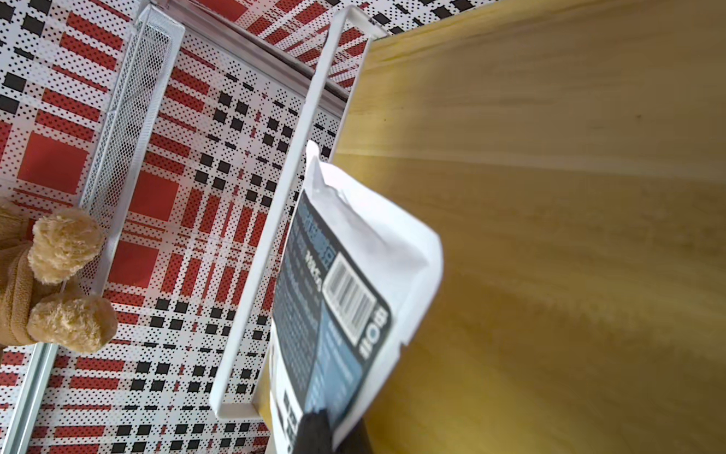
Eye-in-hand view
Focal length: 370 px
### Would you say the spot at pixel (459, 169) lies more than 100 millimeters from where the camera is?
Options: No | Yes
Yes

### If I'm looking through this camera, how far away is the spot at pixel (140, 121)?
Options: 305 millimeters | 180 millimeters | 516 millimeters | 106 millimeters
516 millimeters

### Distance of the spot at pixel (564, 43) from the lens?
Options: 121 millimeters | 202 millimeters
121 millimeters

### Between the spot at pixel (176, 341) and the spot at pixel (621, 64), which is further from where the shot was taken?
Options: the spot at pixel (176, 341) | the spot at pixel (621, 64)
the spot at pixel (176, 341)

### Who is nearer to the camera, the spot at pixel (598, 273) or the spot at pixel (81, 448)?
Options: the spot at pixel (598, 273) | the spot at pixel (81, 448)
the spot at pixel (598, 273)

